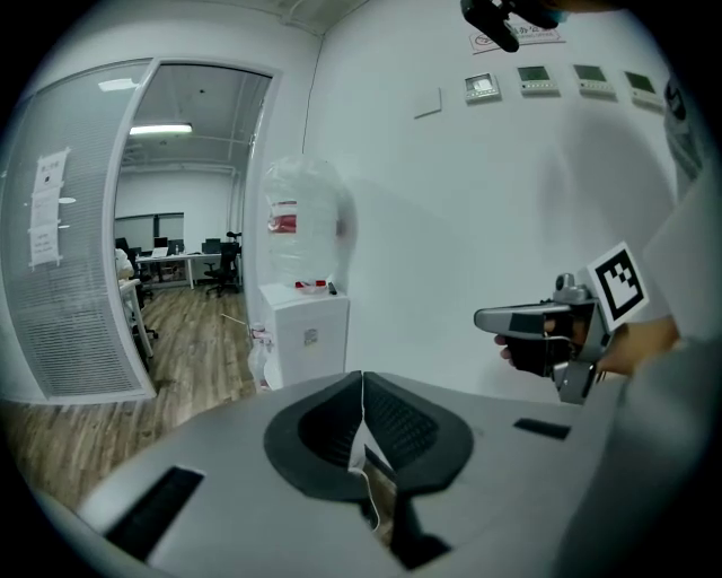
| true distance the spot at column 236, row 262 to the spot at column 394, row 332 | 154.5in. |
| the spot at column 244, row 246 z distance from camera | 38.4in. |
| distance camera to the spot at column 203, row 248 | 119.6in. |
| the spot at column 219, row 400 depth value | 33.9in. |
